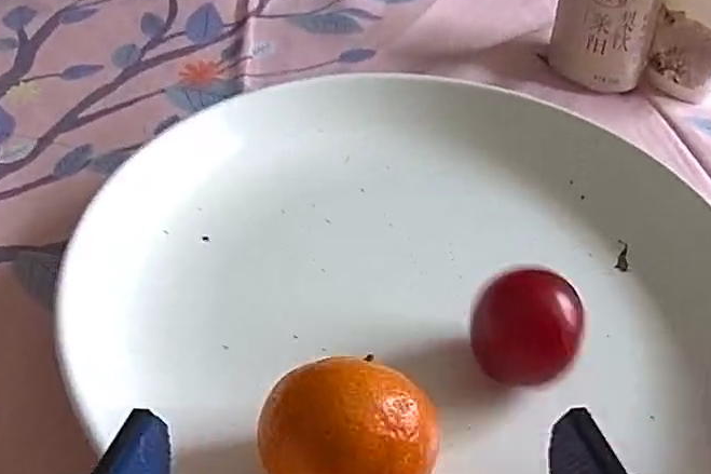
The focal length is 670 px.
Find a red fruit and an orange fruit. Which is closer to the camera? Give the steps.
Red fruit: pixel (525, 329), depth ≈ 19.8 cm
Orange fruit: pixel (345, 428), depth ≈ 15.2 cm
Depths: 15.2 < 19.8
Closer: orange fruit
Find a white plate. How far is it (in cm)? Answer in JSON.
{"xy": [345, 213], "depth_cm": 27.6}
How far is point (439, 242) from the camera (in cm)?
26.9
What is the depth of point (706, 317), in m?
0.234
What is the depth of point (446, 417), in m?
0.205
